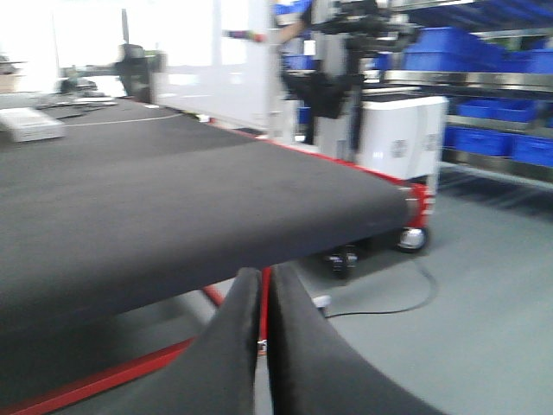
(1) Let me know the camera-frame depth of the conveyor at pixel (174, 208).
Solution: Approx. 2.5 ft.
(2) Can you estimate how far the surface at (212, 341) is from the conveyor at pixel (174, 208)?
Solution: Approx. 2.3 ft.
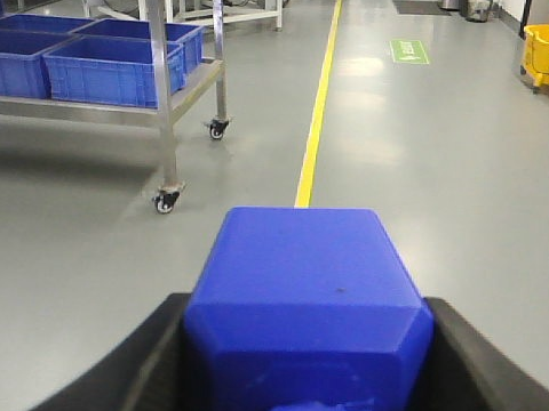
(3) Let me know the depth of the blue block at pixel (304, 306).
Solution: Approx. 0.3 ft.
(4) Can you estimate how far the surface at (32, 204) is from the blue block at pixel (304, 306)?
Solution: Approx. 7.4 ft.
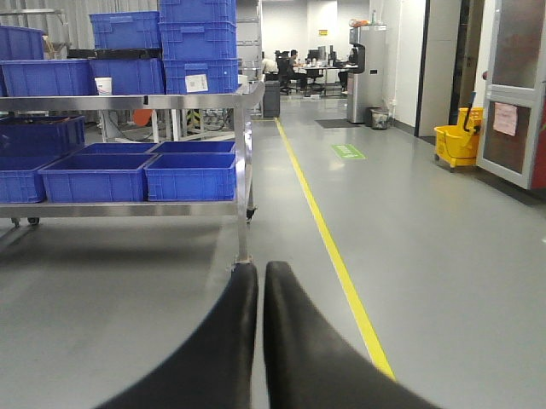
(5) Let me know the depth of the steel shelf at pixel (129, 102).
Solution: Approx. 5.8 ft.
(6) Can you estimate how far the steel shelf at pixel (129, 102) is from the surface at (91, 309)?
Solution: Approx. 2.9 ft.
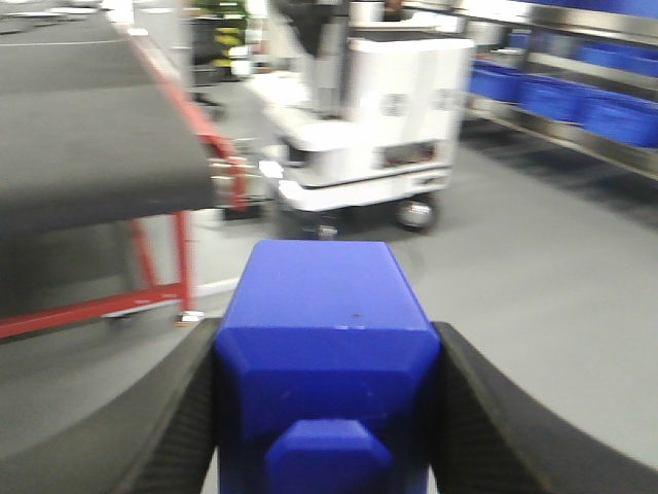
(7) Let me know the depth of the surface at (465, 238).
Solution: Approx. 7.6 ft.
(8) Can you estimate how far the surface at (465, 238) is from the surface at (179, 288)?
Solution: Approx. 4.3 ft.
